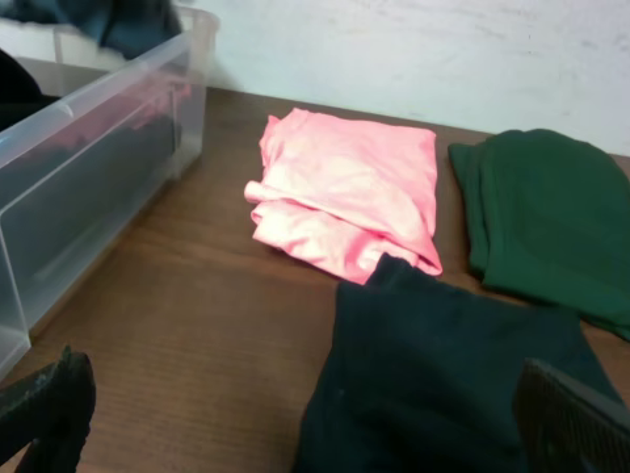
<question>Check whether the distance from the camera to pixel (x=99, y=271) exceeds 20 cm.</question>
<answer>Yes.</answer>
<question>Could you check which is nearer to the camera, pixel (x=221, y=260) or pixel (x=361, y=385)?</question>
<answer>Pixel (x=361, y=385).</answer>
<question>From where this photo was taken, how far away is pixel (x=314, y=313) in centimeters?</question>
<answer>30.5 cm.</answer>
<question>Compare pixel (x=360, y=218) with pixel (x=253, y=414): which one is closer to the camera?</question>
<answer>Pixel (x=253, y=414).</answer>
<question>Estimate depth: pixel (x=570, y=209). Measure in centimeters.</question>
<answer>37.8 cm.</answer>
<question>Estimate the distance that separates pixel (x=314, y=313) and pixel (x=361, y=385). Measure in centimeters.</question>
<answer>7.7 cm.</answer>
